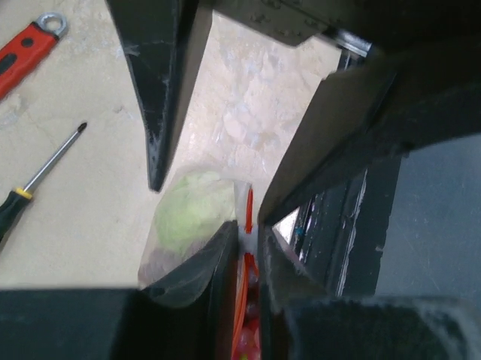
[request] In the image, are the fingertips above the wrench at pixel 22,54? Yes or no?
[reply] no
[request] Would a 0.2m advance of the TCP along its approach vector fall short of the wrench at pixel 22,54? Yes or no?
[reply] yes
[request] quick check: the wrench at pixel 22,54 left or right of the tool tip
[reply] left
